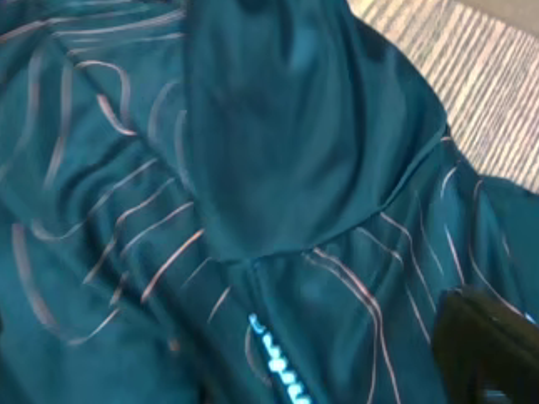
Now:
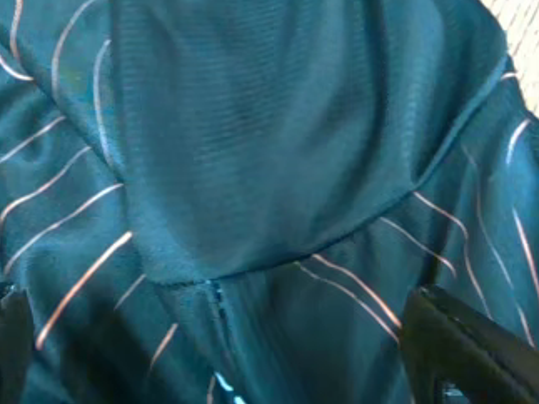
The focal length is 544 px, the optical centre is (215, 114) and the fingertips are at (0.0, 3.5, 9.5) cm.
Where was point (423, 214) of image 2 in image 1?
[385, 226]
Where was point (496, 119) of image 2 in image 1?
[433, 167]
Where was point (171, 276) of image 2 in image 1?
[226, 257]
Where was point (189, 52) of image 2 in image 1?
[236, 120]
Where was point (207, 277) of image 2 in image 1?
[248, 258]
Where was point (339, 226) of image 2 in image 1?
[331, 231]
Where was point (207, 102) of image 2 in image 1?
[248, 153]
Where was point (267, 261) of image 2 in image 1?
[285, 251]
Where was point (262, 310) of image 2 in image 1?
[281, 280]
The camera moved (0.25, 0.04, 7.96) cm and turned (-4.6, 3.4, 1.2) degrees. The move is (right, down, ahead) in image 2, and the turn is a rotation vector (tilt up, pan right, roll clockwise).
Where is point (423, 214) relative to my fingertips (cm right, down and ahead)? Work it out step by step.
Same point in image 1: (385, 226)
Lens distortion: small
Without the rotation = (385, 226) rotated by (4.6, -3.4, -1.2) degrees = (350, 177)
Shift in x = 350 - 423 = -73 px
Pixels from centre = 350 - 215 = 135 px
Depth = (focal length · move right - pixels from centre · move ahead) / shift = (544 · 0.25 - 135 · 7.96) / (-73) = (136 - 1074.6) / (-73) = -938.6 / (-73) = 12.9 cm
Right of the camera = (x - centre x) · depth / focal length = (423 - 215) · 12.9 / 544 = 4.9 cm
Down from the camera = (y - centre y) · depth / focal length = (214 - 114) · 12.9 / 544 = 2.4 cm
From the fingertips = (right, down, depth) - fingertips = (4.9, 2.4, 12.9) - (0.0, 3.5, 9.5) = (4.9, -1.1, 3.4) cm
Would closing now pinch that exact spot? no
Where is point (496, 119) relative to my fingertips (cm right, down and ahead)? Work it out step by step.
Same point in image 1: (433, 167)
Lens distortion: small
Without the rotation = (433, 167) rotated by (4.6, -3.4, -1.2) degrees = (396, 118)
Shift in x = 396 - 496 = -100 px
Pixels from centre = 396 - 215 = 181 px
Depth = (focal length · move right - pixels from centre · move ahead) / shift = (544 · 0.25 - 181 · 7.96) / (-100) = (136 - 1440.76) / (-100) = -1304.76 / (-100) = 13.0 cm
Right of the camera = (x - centre x) · depth / focal length = (496 - 215) · 13.0 / 544 = 6.7 cm
Down from the camera = (y - centre y) · depth / focal length = (119 - 114) · 13.0 / 544 = 0.1 cm
From the fingertips = (right, down, depth) - fingertips = (6.7, 0.1, 13.0) - (0.0, 3.5, 9.5) = (6.7, -3.4, 3.5) cm
Would closing now pinch that exact spot? no
